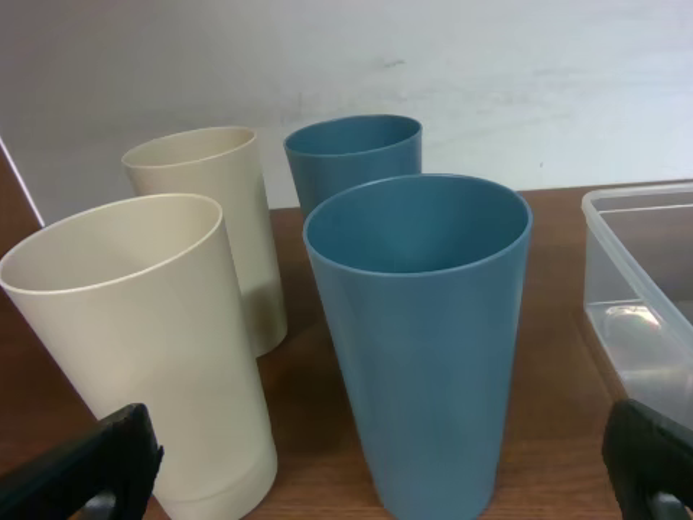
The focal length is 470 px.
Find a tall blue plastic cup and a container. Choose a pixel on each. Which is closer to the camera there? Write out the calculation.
Tall blue plastic cup: pixel (417, 237), depth: about 24.1 cm
Container: pixel (683, 239), depth: about 35.5 cm
Compare the depths: 24.1 < 35.5
Closer: tall blue plastic cup
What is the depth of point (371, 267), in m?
0.238
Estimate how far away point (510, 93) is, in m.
0.558
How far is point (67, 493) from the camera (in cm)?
6.9
